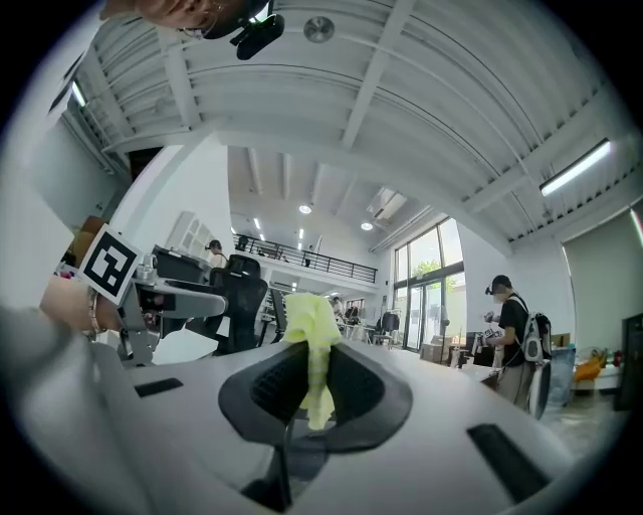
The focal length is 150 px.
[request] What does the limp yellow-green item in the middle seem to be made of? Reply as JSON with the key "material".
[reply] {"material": "fabric"}
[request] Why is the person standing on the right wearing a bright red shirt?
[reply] The shirt that person is wearing is black, not bright red.
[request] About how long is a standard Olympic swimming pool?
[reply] 50 metres
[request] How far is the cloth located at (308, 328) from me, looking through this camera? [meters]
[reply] 0.10 meters.
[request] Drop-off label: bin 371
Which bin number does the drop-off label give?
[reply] Bin 371
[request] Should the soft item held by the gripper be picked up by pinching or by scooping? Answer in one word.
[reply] Pinching
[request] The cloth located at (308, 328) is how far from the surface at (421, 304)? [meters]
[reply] 5.87 meters.
